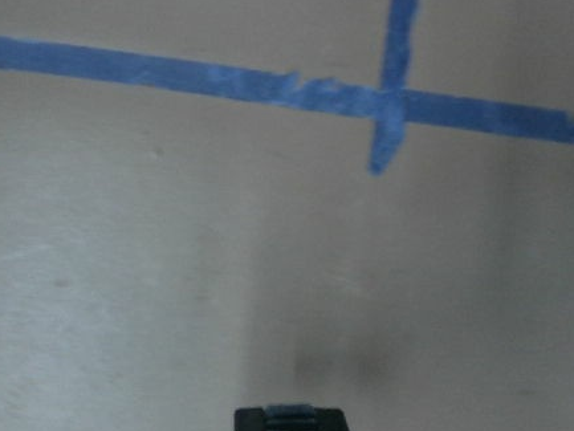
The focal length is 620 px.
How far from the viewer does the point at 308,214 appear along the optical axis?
0.195 m

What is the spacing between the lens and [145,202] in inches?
7.52

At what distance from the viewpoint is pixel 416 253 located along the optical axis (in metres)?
0.197

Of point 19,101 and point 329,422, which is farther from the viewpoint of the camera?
point 19,101

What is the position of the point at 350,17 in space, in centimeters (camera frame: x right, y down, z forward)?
(2.0, -6.2, 19.5)

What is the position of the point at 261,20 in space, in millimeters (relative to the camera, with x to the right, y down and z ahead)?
(-8, -61, 194)

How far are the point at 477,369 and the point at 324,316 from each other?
0.051m

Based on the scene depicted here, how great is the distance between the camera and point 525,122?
0.199 metres

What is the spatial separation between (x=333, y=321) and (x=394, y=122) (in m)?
0.065

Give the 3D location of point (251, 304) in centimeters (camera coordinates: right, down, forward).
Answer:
(-1.1, 2.8, 19.3)

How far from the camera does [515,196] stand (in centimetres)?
19.9

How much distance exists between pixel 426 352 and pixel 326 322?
33mm

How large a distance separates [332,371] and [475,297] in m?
0.051

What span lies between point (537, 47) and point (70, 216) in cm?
15.5

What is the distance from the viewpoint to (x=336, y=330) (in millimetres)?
195

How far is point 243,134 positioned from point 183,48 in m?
0.033

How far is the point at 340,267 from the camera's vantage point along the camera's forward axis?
195 millimetres

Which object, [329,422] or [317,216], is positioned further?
[317,216]

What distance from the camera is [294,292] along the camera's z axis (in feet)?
0.637

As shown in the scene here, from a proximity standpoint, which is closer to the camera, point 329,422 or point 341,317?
point 329,422

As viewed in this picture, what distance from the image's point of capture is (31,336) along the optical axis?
18.9 cm
